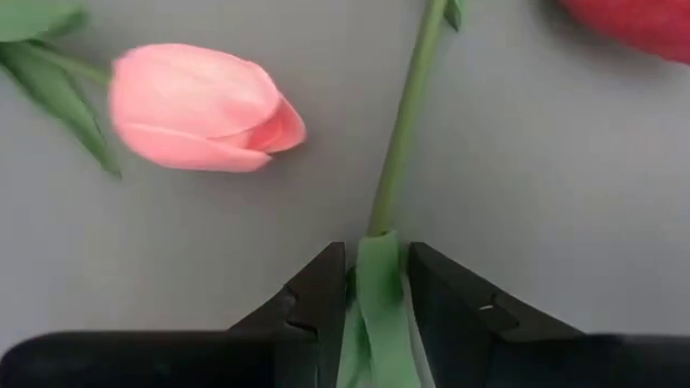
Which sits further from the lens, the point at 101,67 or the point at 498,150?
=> The point at 101,67.
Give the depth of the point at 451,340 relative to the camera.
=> 7.4 cm.
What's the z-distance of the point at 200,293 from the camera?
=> 12.3 cm.
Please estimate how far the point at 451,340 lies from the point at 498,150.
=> 4.9 cm.
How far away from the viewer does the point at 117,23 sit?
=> 11.0 cm.
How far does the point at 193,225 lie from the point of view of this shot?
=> 11.8 cm.
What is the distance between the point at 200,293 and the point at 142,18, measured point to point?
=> 9.0 cm.
